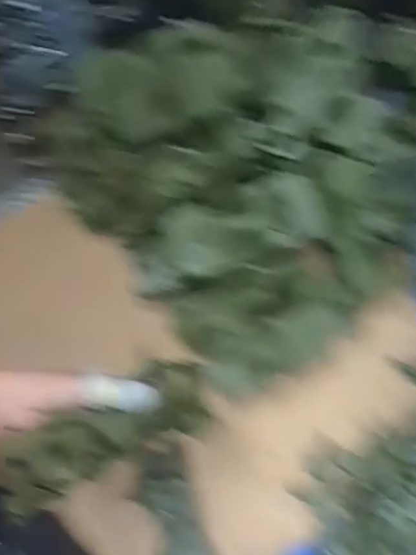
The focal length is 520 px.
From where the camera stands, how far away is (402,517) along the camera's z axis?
18.65 inches

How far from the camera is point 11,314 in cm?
80.7

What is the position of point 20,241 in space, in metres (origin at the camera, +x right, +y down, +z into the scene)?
(-0.273, -0.045, 0.779)

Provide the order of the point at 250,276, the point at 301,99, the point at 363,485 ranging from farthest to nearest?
the point at 301,99 > the point at 250,276 > the point at 363,485

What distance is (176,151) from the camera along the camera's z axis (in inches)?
23.90

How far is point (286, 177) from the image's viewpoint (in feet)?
1.99

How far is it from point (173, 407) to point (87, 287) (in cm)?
37.9

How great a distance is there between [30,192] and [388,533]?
65.5 cm

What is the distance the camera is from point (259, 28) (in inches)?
31.19

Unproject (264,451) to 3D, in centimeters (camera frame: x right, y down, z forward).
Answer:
(6.4, 19.8, 55.6)

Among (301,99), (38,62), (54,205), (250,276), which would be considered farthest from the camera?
(38,62)

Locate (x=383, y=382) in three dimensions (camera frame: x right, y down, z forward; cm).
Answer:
(20.3, 12.4, 57.8)

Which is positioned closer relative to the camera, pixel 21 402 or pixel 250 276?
pixel 21 402

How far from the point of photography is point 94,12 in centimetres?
135.7

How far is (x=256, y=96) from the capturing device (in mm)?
651

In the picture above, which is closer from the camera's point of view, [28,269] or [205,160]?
[205,160]

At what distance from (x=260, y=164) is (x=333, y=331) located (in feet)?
0.73

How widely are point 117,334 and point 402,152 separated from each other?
1.606 ft

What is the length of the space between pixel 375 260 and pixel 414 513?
0.31m

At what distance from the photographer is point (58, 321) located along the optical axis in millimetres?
806

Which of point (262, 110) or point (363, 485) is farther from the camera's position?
point (262, 110)

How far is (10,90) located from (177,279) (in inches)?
41.93

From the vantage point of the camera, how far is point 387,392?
1.872ft
